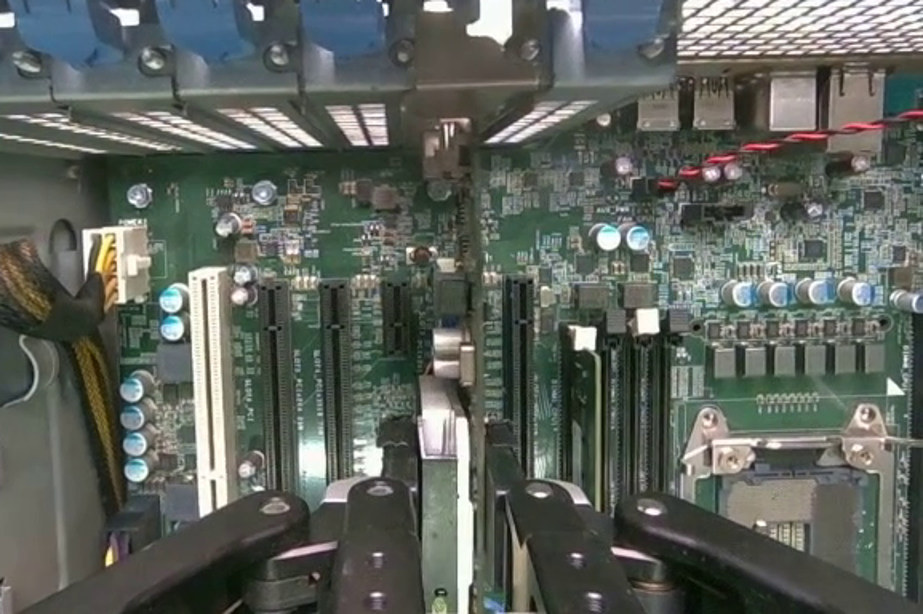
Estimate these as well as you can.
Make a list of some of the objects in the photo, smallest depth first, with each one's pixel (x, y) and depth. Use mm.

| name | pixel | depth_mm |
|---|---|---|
| white power connector | [131, 243] | 197 |
| white PCI slot | [208, 287] | 200 |
| blue capacitor | [173, 299] | 207 |
| blue capacitor | [173, 328] | 207 |
| black PCIe slot | [519, 291] | 208 |
| black PCIe slot | [395, 296] | 209 |
| blue capacitor | [635, 237] | 209 |
| blue capacitor | [735, 293] | 209 |
| black PCIe slot | [335, 295] | 209 |
| black PCIe slot | [279, 410] | 214 |
| green motherboard | [723, 341] | 216 |

